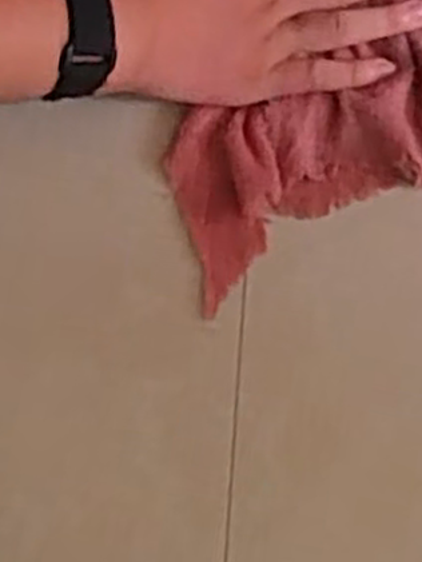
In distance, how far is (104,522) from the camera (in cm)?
49.9

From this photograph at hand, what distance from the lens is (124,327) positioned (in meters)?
0.52

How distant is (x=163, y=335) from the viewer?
518mm

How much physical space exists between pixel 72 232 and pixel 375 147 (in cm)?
16.6

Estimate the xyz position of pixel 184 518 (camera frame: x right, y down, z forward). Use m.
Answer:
(-0.012, 0.114, 0.498)

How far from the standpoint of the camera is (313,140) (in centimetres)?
52.6

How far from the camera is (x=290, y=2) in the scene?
1.723 ft

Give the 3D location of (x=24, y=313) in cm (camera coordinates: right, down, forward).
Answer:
(-9.6, 1.6, 52.6)

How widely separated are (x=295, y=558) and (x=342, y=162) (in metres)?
0.20

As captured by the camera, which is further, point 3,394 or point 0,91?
point 3,394

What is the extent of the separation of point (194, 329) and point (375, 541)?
13.5 cm

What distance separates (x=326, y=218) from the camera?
522mm

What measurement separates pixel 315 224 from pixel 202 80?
0.311ft

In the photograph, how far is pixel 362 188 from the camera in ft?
1.72

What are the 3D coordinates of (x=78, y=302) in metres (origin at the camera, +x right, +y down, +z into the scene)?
(-0.068, 0.011, 0.525)

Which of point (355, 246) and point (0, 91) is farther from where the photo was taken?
point (355, 246)

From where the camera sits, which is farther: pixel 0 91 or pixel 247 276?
pixel 247 276

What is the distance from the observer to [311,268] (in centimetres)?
52.0

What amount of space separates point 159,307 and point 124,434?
0.07 m

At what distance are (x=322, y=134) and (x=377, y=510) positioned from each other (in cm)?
19.2

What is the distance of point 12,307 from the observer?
52.7 centimetres
